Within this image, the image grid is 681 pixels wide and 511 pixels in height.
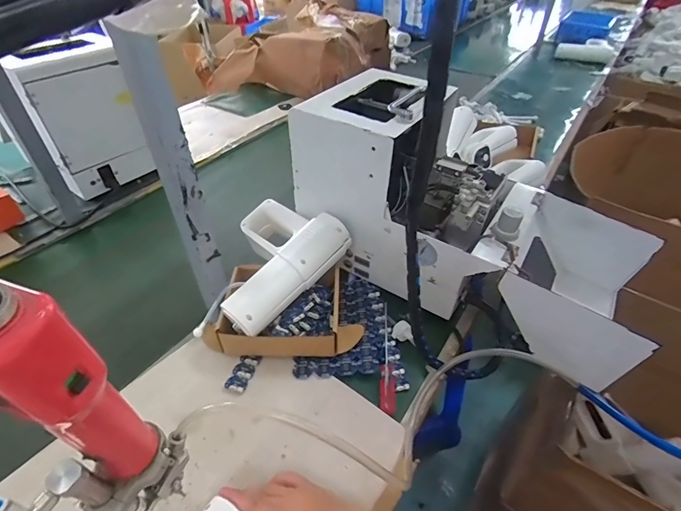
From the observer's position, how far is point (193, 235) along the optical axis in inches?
18.45

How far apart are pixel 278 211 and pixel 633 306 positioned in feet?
2.436

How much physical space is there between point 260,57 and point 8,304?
1273 mm

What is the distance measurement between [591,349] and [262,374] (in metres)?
0.430

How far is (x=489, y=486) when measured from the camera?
0.826 metres

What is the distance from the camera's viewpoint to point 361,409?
48.5cm

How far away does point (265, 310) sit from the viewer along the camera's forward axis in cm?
50.5

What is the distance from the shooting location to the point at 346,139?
49.3 cm

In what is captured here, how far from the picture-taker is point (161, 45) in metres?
2.019

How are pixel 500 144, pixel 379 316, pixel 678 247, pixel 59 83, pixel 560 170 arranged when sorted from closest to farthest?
pixel 379 316
pixel 59 83
pixel 500 144
pixel 678 247
pixel 560 170

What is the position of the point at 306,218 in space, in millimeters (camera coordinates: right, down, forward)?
(-55, -59, 610)

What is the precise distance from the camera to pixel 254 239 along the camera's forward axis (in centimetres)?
60.1

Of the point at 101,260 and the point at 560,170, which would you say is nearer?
the point at 101,260

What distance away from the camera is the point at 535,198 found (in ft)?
1.927

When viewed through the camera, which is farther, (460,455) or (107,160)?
(460,455)

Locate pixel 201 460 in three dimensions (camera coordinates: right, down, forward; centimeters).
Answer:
(-16.2, 24.0, 44.0)

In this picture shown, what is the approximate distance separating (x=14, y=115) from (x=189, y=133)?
0.484 metres

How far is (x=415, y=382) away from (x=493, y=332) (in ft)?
0.568

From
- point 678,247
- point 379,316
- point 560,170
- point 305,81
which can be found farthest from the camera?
point 560,170

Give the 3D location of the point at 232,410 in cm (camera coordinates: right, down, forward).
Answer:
(-13.9, 19.9, 48.4)

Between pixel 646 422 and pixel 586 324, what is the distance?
0.704 m

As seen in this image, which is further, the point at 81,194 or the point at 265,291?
the point at 81,194

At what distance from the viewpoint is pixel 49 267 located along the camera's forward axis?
2.529ft
